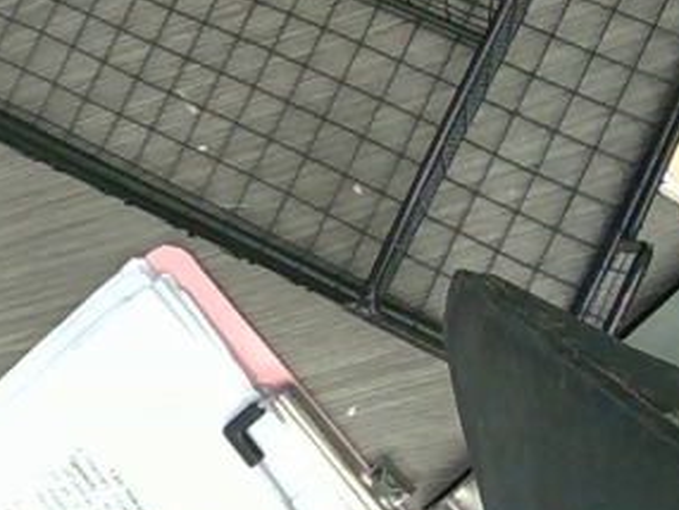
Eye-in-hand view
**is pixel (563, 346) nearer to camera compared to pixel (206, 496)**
yes

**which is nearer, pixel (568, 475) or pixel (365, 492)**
It looks like pixel (568, 475) is nearer.

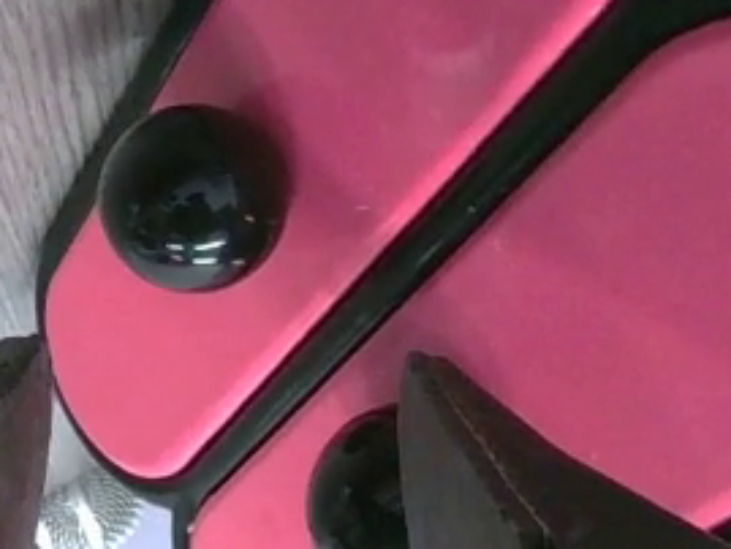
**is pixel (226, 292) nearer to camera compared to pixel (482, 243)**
no

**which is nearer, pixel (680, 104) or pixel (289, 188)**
It looks like pixel (680, 104) is nearer.

